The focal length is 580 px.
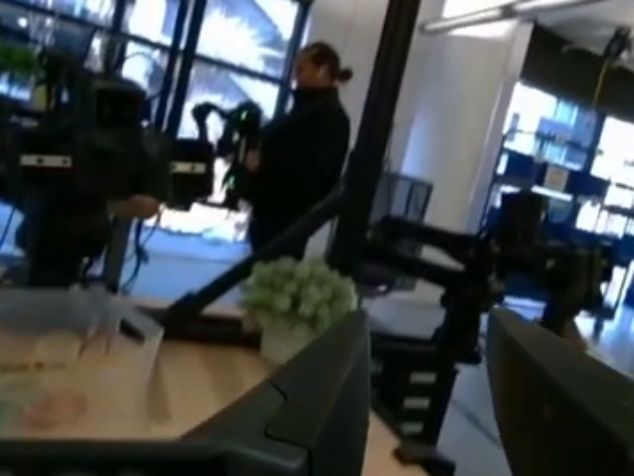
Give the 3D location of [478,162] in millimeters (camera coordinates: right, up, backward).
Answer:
(1202, 558, -4159)

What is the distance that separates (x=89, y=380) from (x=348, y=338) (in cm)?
51.3

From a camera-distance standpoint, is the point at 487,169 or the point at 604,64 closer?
the point at 487,169

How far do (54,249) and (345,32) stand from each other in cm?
391.0

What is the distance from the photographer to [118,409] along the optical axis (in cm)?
56.7

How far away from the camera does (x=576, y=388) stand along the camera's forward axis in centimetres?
6.9

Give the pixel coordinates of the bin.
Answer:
(15, 361)

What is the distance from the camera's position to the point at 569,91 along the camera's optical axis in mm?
4617

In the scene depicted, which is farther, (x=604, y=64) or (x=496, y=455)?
(x=604, y=64)

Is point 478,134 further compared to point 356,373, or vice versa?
point 478,134

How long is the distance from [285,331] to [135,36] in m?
3.781

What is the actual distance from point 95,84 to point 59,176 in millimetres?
102

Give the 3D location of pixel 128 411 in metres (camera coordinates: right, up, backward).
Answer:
(-0.176, -0.164, -0.567)

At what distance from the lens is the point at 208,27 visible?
4.106 metres

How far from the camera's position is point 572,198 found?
15.116 feet

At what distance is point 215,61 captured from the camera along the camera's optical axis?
13.595ft

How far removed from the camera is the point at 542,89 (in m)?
4.580

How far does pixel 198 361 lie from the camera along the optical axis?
0.714 meters
